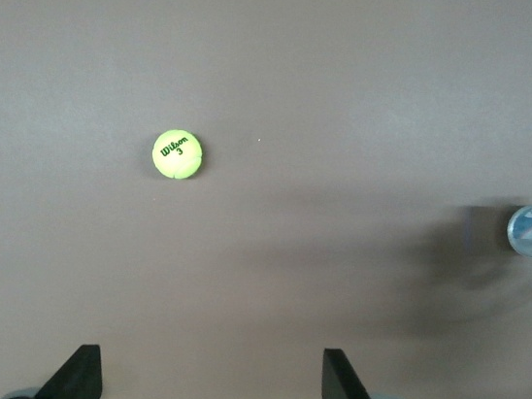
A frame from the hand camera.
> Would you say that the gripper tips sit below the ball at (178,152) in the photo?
Yes.
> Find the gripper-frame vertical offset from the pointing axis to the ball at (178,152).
Shift 0.132 m up.
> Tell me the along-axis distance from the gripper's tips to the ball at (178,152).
Around 0.354 m to go.
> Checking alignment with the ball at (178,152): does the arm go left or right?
It's left for the ball at (178,152).
